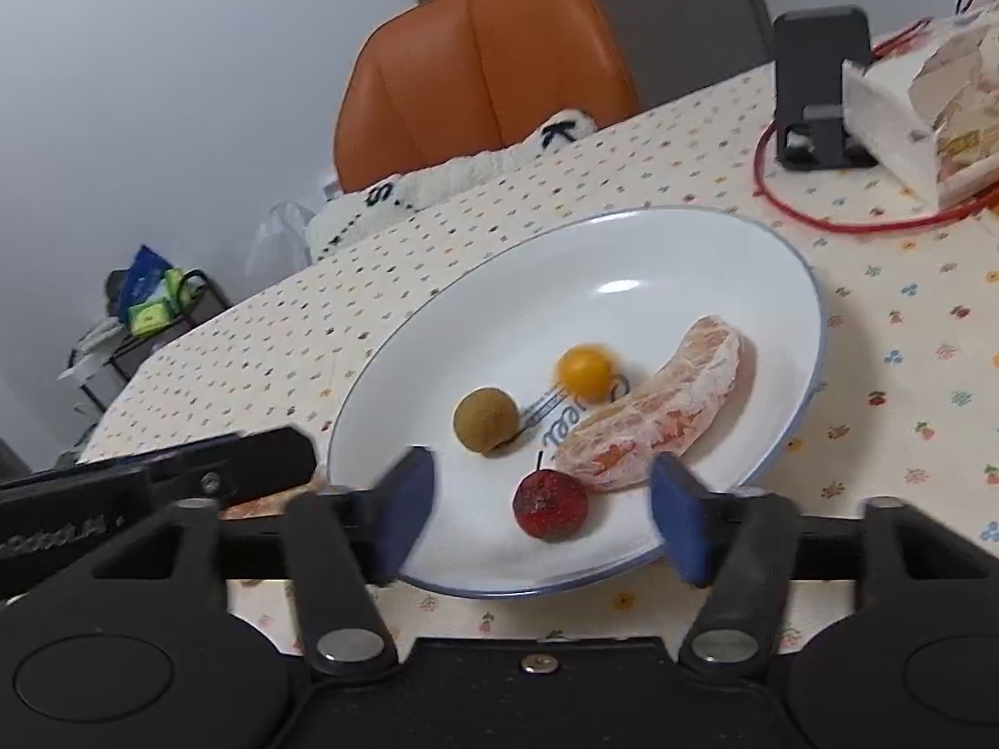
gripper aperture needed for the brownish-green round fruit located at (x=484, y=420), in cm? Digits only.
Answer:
2.9
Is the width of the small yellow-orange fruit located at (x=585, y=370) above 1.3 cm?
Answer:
Yep
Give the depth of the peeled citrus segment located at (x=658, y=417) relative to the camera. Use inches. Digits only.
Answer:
8.3
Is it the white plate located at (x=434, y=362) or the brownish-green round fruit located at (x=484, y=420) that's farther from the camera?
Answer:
white plate
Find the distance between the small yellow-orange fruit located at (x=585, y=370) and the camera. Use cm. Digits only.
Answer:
25.4
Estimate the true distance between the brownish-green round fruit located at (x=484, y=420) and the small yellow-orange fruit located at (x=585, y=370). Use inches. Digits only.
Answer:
1.8
